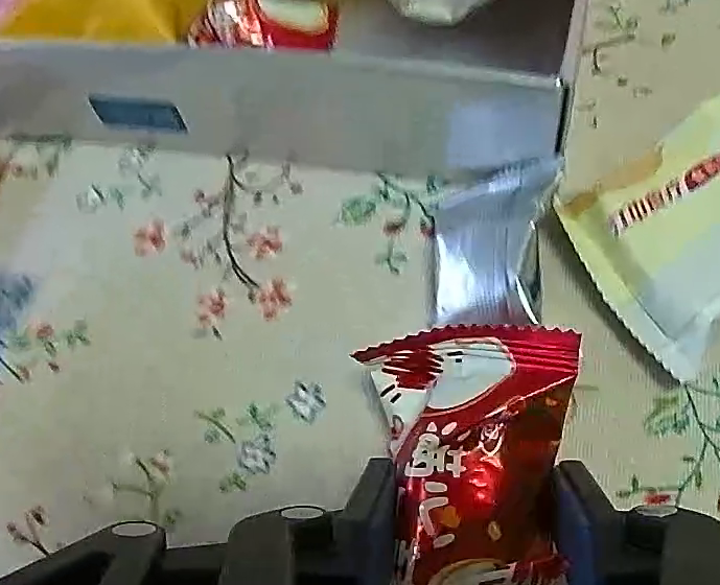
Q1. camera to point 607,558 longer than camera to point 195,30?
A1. No

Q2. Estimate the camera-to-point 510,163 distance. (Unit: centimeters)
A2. Approximately 20.5 cm

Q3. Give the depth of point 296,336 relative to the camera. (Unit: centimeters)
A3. Approximately 20.2 cm

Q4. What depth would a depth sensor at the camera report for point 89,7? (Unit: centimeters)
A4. Approximately 22.0 cm

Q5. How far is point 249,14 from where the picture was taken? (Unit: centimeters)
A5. Approximately 20.8 cm

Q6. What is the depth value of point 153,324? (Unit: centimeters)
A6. Approximately 20.9 cm

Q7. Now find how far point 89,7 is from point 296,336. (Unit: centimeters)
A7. Approximately 12.2 cm

